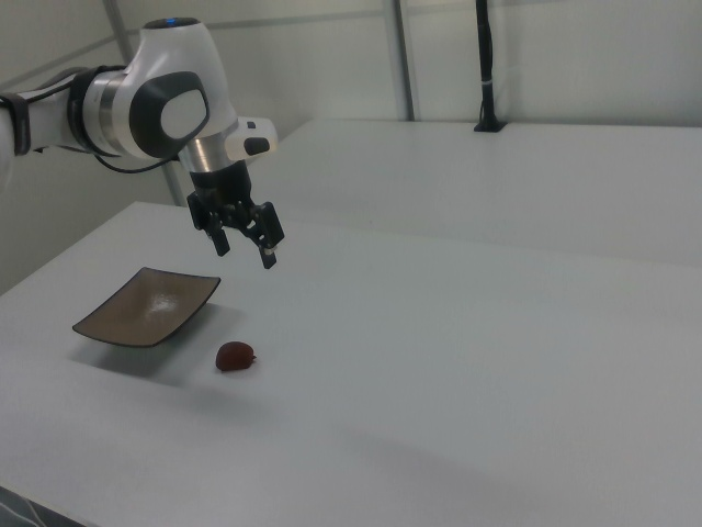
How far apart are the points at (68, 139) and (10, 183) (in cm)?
19.1
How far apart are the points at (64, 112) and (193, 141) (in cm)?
14.9
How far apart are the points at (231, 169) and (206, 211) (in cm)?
13.0
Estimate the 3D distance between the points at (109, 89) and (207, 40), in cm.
13.4
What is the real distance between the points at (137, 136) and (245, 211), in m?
0.209
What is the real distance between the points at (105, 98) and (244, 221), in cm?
25.4
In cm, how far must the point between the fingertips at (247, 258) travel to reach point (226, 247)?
4.4
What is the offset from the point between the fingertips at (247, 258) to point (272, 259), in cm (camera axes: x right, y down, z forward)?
4.2, 0.2, -3.9
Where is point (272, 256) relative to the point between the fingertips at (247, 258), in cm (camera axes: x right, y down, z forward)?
4.2, -0.3, -4.1
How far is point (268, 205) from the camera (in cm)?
89.8
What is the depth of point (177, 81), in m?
0.747
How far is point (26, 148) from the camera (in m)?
0.726
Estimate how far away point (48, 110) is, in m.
0.746
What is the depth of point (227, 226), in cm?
94.6
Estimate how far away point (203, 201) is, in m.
0.895
